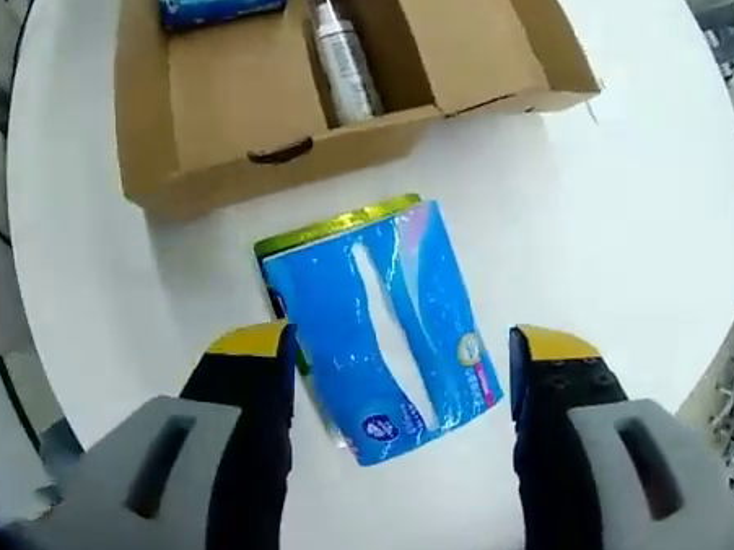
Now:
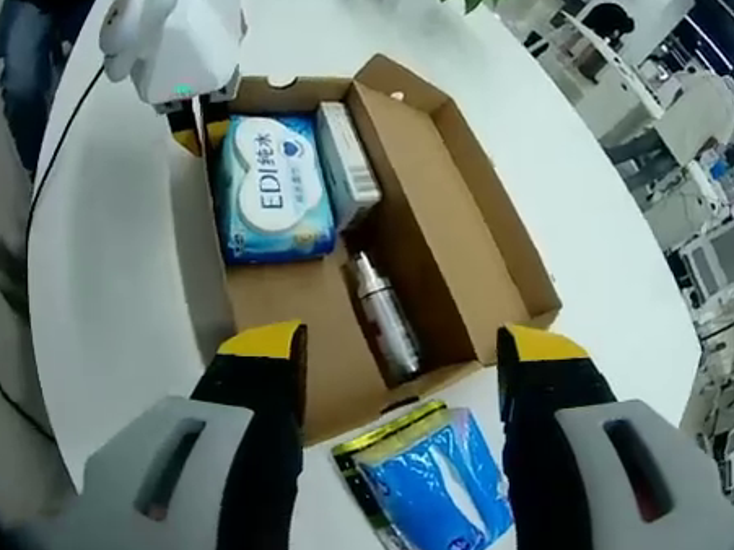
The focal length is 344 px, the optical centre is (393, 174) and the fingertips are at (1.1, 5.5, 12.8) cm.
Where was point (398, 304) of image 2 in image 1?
[358, 50]
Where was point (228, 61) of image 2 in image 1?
out of view
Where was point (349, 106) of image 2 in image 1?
out of view
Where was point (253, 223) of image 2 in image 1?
out of view
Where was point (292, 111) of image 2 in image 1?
out of view
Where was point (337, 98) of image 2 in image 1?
out of view
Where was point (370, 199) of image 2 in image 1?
out of view
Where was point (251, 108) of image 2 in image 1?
out of view
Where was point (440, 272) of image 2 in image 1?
[400, 7]
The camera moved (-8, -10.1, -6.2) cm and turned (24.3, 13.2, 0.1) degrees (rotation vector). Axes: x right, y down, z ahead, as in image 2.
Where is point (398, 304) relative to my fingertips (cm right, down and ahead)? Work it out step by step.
Match in image 1: (358, 50)
Lens distortion: small
With the camera's turn undone = (358, 50) rotated by (-24.3, -13.2, -0.1) degrees = (278, 199)
Parallax in x = 278 - 398 = -120 px
Pixels from centre = 278 - 393 = -115 px
Depth = (focal length × move right - pixels from centre × move ahead) / parallax = (344 × (-8) - (-115) × (-6.2)) / (-120) = (-2752 - 713) / (-120) = -3465 / (-120) = 28.9 cm
Right of the camera ≈ 0.4 cm
Down from the camera ≈ 11.5 cm
Offset = (right, down, depth) - fingertips = (0.4, 11.5, 28.9) - (1.1, 5.5, 12.8) = (-0.7, 6.0, 16.1) cm
Between the fingers? no
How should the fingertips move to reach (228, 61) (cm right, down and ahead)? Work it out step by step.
Match in image 1: out of view, so can't triangulate
Depth ≈ 17.0 cm
Right of the camera ≈ -9.3 cm
Down from the camera ≈ -6.4 cm
Offset = (right, down, depth) - fingertips = (-9.3, -6.4, 17.0) - (1.1, 5.5, 12.8) = (-10.4, -11.9, 4.2) cm
Between the fingers? no
